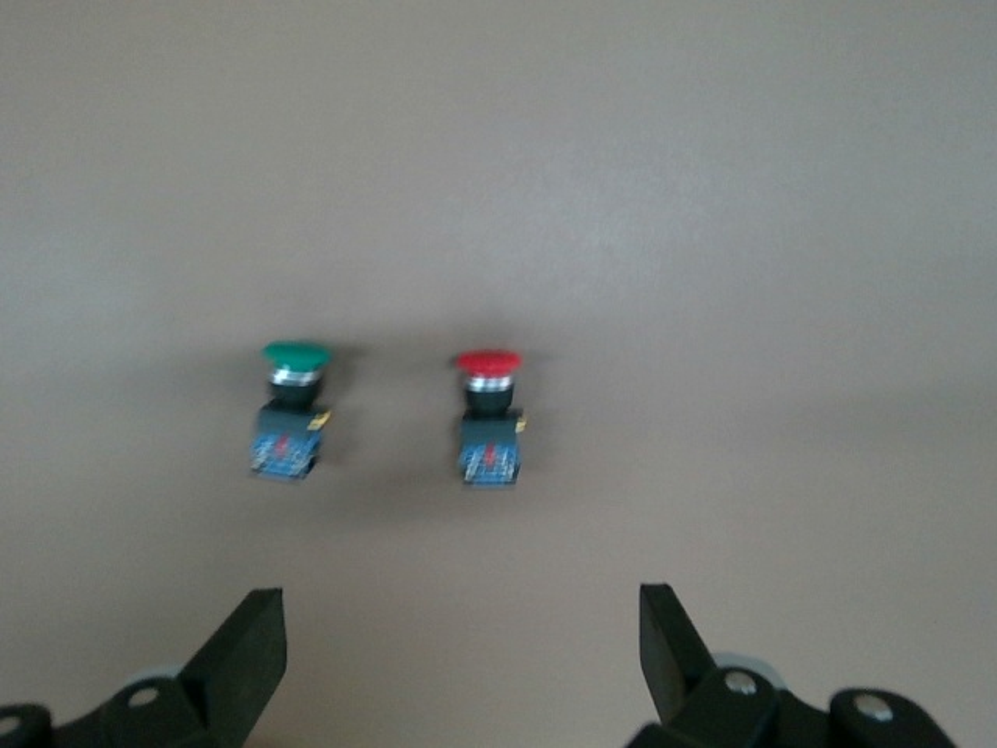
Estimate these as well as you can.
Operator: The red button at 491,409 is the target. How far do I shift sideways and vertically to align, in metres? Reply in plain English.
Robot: Needs 0.006 m to the right and 0.016 m up to point at the red button at 491,409.
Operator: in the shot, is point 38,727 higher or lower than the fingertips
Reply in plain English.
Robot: Point 38,727 is lower in the shot.
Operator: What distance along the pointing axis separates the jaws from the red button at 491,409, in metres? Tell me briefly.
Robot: 0.206 m in the pointing direction.
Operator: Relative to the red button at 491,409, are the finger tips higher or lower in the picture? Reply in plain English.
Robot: In the picture, the finger tips appear lower than the red button at 491,409.
